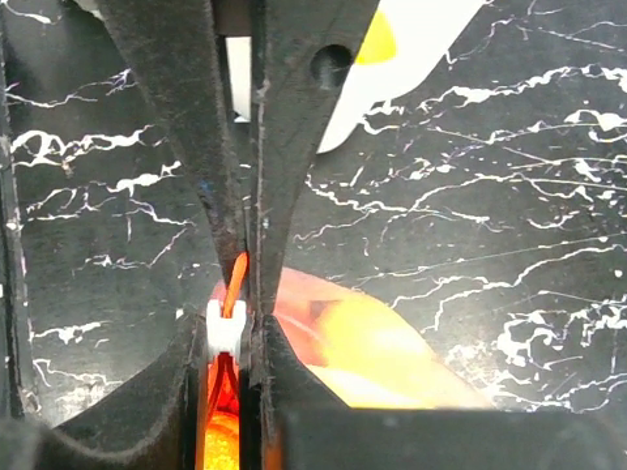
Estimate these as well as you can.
- depth at point (369, 179): 41 cm
- depth gap point (217, 278) vs point (320, 0): 28 cm
- range point (588, 321) to point (217, 278): 26 cm
- point (588, 321) camera distance: 41 cm
- point (571, 101) observed depth: 46 cm
- nearer of point (550, 372) and point (132, 410): point (132, 410)
